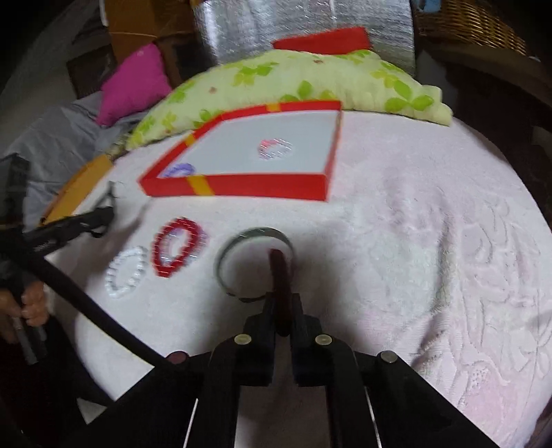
**how far is it the point at [171, 111] to the point at [345, 69]
Report lengths in mm. A rough figure will do. Say it as you would aloud.**
Four hundred forty-two millimetres.

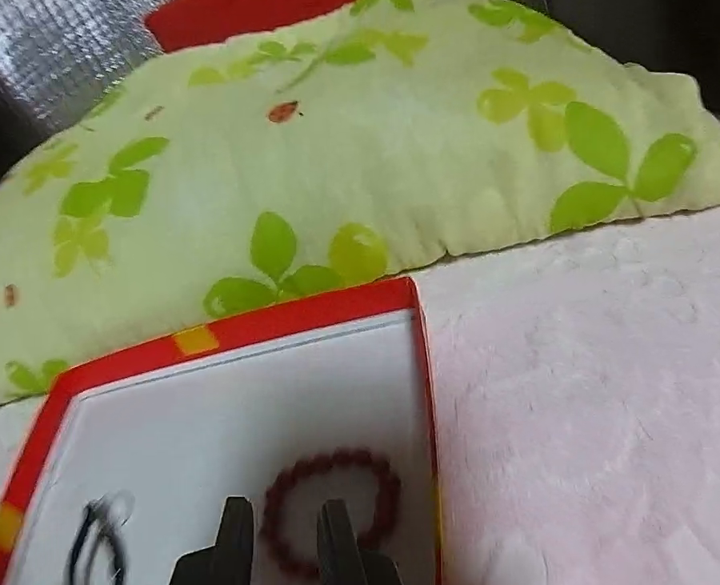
**how far is it the point at [86, 522] to the point at [336, 233]
Report lengths in mm. A rough figure will do. Say it as you would aloud.**
Two hundred twenty-four millimetres.

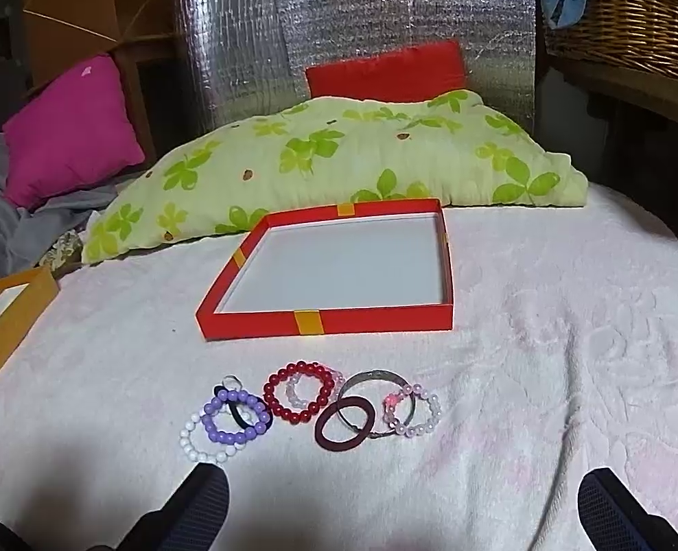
**how far is it the point at [227, 5] to the point at [376, 121]
Report lengths in mm. A rough figure will do. Say it as you would aloud.**
Seven hundred five millimetres.

